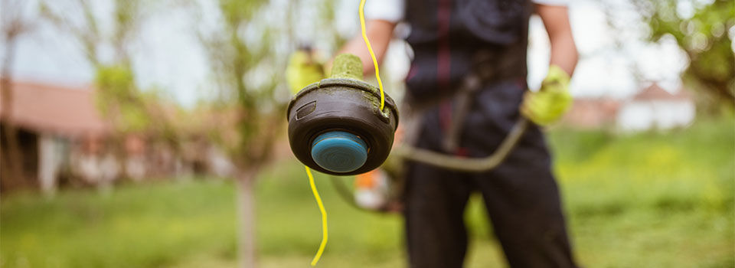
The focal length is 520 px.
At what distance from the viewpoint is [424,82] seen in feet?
5.57

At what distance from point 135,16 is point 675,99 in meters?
29.0

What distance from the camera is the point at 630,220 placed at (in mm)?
4930

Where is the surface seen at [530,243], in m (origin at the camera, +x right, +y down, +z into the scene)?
(0.49, 0.33, 1.56)

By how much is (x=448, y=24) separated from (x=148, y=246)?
4.52 meters

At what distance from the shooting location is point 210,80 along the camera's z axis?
3.46 m

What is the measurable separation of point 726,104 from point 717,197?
2.11 meters

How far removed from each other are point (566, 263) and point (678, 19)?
1125 millimetres

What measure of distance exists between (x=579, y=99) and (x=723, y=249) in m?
5.61

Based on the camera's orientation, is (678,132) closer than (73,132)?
Yes

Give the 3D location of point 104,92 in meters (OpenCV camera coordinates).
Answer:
(-1.86, -0.30, 3.66)

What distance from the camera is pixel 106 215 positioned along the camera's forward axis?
7262mm

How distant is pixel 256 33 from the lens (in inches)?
132

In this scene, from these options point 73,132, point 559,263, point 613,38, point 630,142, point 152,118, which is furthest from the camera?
point 73,132

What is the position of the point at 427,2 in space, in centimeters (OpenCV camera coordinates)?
(20, -44, 172)

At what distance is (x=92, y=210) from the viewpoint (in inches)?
281

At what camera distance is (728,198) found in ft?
15.8

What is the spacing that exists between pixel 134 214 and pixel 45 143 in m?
4.97

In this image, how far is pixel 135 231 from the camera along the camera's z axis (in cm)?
607

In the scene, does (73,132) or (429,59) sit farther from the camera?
(73,132)

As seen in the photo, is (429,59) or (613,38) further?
(613,38)

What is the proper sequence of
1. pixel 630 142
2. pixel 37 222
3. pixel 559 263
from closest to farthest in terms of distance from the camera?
pixel 559 263, pixel 37 222, pixel 630 142

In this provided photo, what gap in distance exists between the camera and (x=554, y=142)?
874cm
